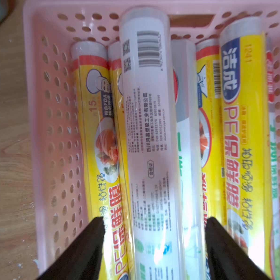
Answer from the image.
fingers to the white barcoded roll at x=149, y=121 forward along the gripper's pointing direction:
55mm
